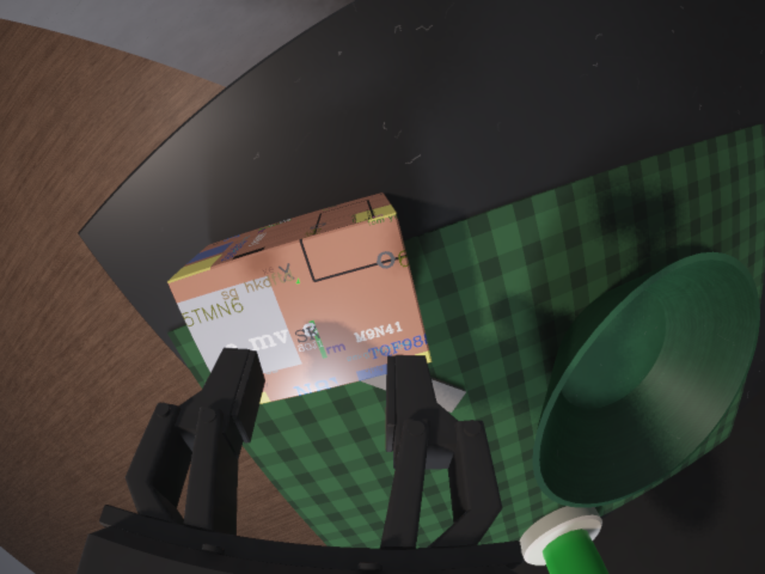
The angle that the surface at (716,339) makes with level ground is 56 deg.
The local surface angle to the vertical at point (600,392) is 90 deg.
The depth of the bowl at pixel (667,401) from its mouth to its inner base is 6 centimeters.
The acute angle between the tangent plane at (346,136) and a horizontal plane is 0 deg.
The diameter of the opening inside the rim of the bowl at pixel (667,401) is 18 centimeters.
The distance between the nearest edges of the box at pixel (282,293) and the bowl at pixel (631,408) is 6 centimeters.
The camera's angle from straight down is 22 deg.
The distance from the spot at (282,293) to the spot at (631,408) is 27 centimeters.
